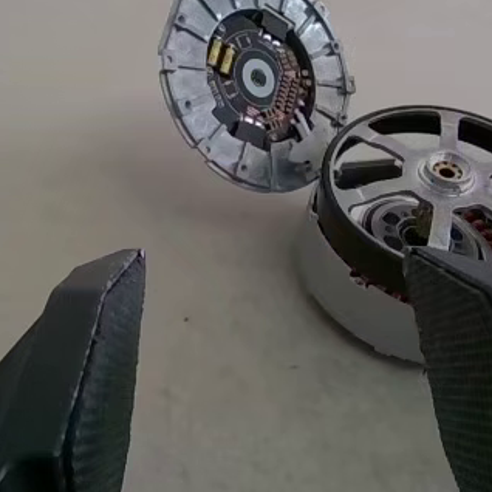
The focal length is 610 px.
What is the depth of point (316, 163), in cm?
23.6
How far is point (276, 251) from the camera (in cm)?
25.4
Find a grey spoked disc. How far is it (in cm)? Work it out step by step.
Pixel: (254, 78)
Endpoints: (169, 105), (341, 48)
Size in pixels = √((341 − 169)² + (105 − 48)²) = 181 px
Real size ≈ 7.2 cm
Distance from the camera = focal length × real size / size in pixels = 610 × 7.2 / 181 = 24.3 cm
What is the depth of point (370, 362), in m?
0.219
